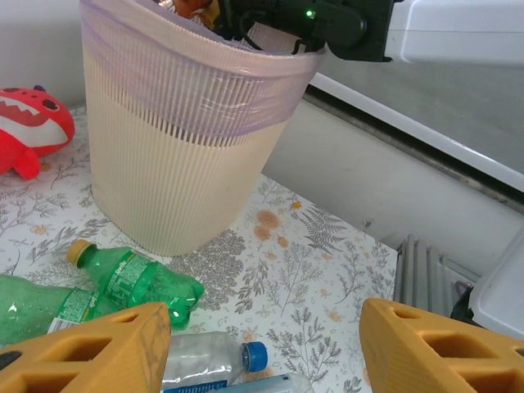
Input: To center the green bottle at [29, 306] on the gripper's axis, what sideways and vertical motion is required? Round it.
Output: left: 21 cm and down: 14 cm
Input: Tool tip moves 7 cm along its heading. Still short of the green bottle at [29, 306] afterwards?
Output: yes
